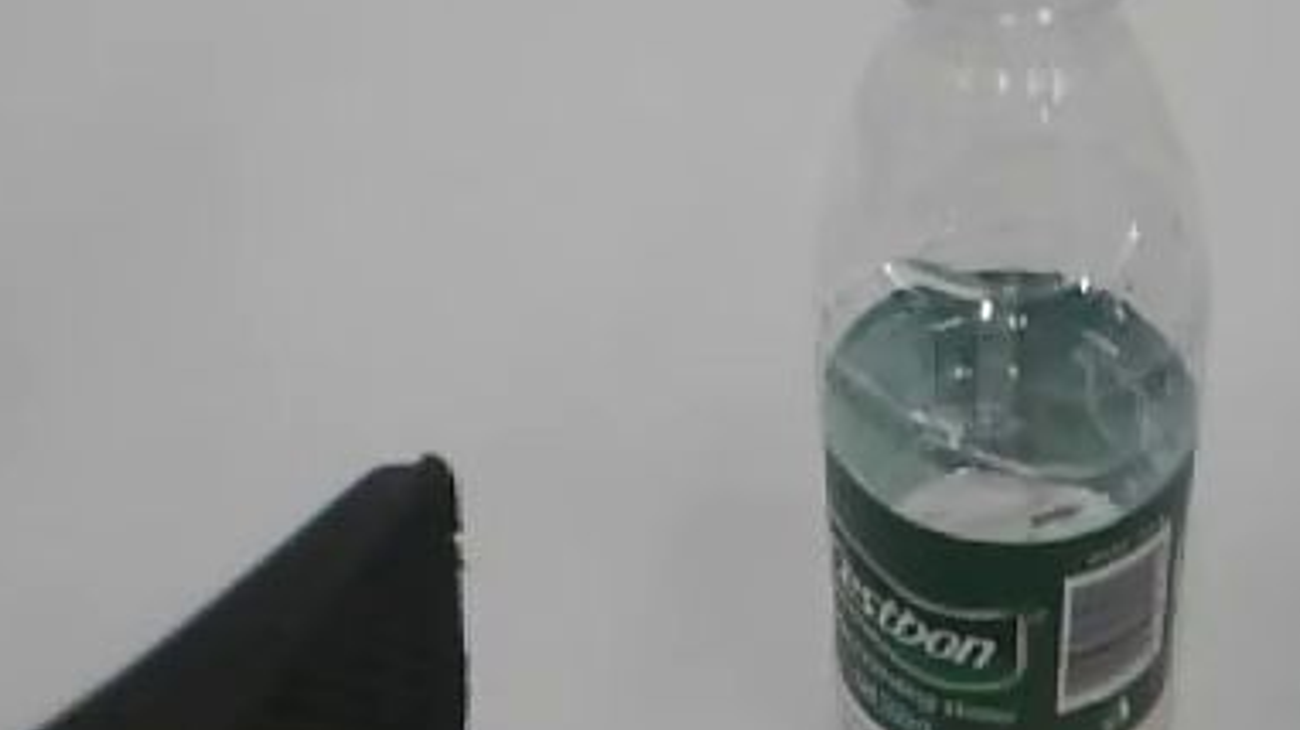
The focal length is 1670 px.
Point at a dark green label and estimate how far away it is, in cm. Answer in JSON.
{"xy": [994, 656], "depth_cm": 25.5}
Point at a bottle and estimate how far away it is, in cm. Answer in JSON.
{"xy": [1015, 267], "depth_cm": 22.8}
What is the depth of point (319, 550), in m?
0.102
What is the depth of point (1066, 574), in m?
0.245
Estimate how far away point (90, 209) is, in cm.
45.7
